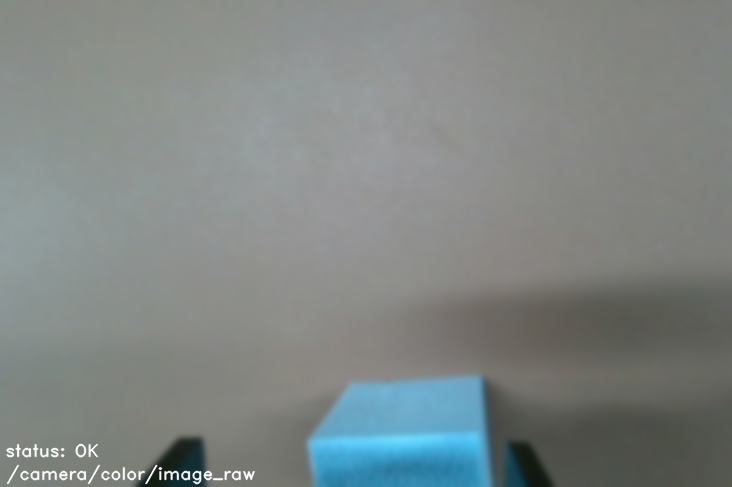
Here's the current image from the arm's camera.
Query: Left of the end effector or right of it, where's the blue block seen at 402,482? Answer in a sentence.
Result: Horizontally, the blue block seen at 402,482 is offset from the gripper to the right.
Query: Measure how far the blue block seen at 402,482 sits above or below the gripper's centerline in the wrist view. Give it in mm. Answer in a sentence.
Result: In the end effector frame, the vertical misalignment between the approach axis and the blue block seen at 402,482 is 8 mm down.
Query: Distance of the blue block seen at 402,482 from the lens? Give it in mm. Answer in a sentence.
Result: In camera coordinates, the blue block seen at 402,482 has a depth of 160 mm.
